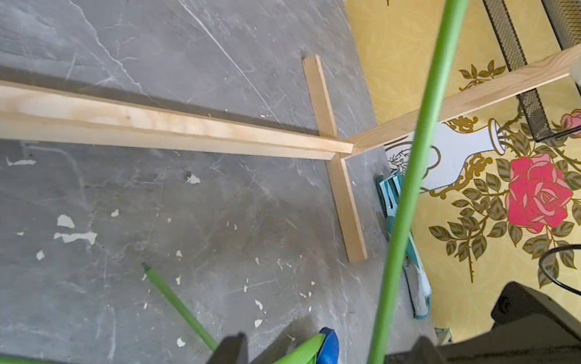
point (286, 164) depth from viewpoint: 444 millimetres
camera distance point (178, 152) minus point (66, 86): 62 millimetres
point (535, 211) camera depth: 668 millimetres
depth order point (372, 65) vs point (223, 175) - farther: Point (372, 65)
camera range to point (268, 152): 401 millimetres
